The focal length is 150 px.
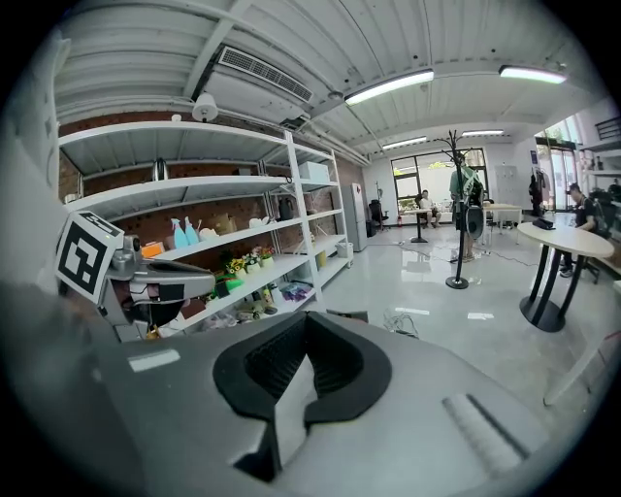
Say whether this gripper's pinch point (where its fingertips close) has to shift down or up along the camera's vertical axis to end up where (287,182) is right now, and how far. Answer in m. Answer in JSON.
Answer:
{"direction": "up", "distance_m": 0.659}

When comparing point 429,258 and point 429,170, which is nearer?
point 429,258

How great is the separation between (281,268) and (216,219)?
752mm

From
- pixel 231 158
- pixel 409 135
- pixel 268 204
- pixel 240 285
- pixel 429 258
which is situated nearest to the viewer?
pixel 240 285

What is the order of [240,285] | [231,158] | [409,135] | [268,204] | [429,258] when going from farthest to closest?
[409,135] > [429,258] > [268,204] > [231,158] > [240,285]

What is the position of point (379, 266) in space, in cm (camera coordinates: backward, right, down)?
(-231.0, 118.8, 37.2)

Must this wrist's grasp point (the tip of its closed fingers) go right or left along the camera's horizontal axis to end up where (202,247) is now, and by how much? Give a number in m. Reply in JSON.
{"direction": "left", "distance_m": 0.664}

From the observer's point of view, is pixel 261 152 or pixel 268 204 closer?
pixel 261 152

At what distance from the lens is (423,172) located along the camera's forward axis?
402.7 cm

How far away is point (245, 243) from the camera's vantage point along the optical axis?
5.624 feet

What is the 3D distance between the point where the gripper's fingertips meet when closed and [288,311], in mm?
1392

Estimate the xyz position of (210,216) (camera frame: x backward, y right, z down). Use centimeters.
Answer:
(-138.8, -106.6, -29.5)

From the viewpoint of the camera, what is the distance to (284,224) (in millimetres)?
1344

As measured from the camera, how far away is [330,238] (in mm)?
2288

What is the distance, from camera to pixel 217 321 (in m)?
1.106

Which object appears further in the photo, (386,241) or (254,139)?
(386,241)

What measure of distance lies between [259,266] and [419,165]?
5.869 meters

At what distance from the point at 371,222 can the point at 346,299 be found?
3.406m

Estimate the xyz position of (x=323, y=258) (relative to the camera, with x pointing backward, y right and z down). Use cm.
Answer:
(-228.6, 22.5, 22.5)

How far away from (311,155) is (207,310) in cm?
210.9

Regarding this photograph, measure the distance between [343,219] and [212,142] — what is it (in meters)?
1.996

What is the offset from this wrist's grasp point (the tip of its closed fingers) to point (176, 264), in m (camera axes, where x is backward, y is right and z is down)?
(-0.049, -0.172, -0.026)

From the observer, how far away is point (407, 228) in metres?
4.593

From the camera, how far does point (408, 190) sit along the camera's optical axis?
14.838 ft

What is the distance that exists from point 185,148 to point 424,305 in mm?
2668

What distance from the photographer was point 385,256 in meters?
2.641

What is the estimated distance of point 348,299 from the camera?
1631mm
